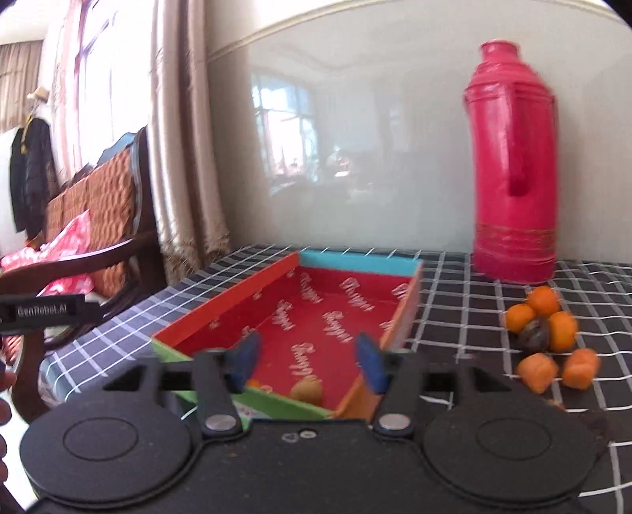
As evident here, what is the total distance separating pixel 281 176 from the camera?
2.129ft

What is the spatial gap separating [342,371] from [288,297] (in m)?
0.16

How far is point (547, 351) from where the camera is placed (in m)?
0.20

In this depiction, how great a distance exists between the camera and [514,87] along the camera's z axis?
0.815 ft

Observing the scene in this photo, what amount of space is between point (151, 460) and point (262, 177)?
27.05 inches

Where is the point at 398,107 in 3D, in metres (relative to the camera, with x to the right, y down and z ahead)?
(0.169, -0.303, 0.480)

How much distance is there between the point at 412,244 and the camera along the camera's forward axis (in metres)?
0.55

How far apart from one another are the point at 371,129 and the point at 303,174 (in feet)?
0.58

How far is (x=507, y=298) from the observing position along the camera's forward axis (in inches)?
12.28

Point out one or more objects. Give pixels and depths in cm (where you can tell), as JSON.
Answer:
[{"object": "red box", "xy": [232, 306], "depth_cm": 29.3}, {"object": "orange fruits", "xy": [563, 331]}]

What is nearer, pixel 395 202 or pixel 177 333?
pixel 177 333

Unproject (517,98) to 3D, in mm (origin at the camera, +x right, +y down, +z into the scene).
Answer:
(265, -215, 256)

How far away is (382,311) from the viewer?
331 mm

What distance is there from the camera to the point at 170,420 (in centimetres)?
5.3

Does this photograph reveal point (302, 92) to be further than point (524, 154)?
Yes

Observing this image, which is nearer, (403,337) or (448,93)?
(403,337)

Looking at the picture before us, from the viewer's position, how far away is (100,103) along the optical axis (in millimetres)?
1099

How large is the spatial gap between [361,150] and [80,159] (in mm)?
1763
